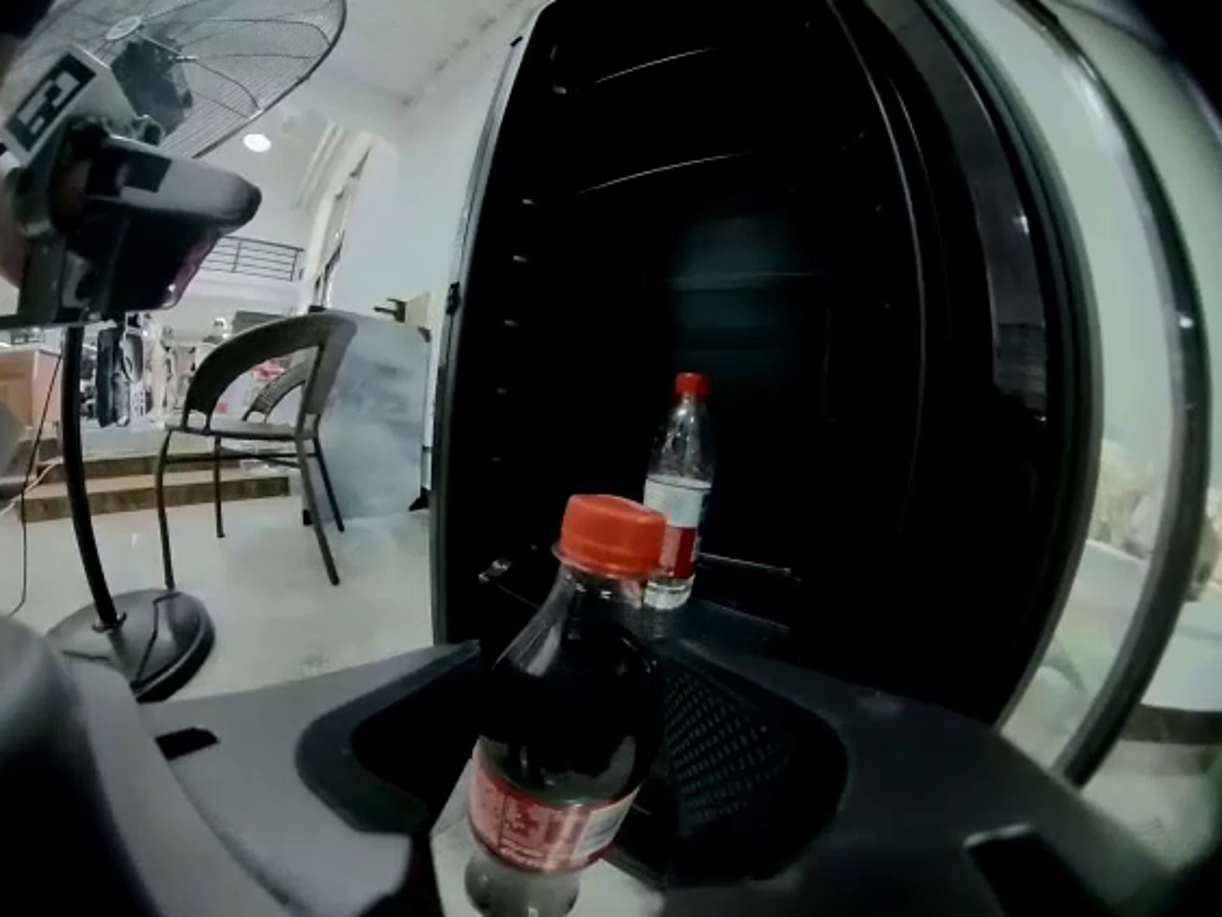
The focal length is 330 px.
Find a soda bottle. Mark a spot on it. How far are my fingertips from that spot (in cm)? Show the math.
Where the fingertips would meet: pixel (546, 642), depth: about 10.7 cm
Soda bottle: pixel (681, 462), depth: about 29.0 cm
Ahead = object depth - fingertip depth = 29.0 - 10.7 = 18.3 cm
Right of the fingertips: about 11.2 cm
Down from the fingertips: about -7.7 cm
Straight-line distance = sqrt(ahead^2 + right^2 + down^2) = sqrt(18.3^2 + 11.2^2 + (-7.7)^2) = 22.8 cm
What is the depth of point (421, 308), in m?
1.37
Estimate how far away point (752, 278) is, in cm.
37.3
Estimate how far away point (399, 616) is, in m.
0.65
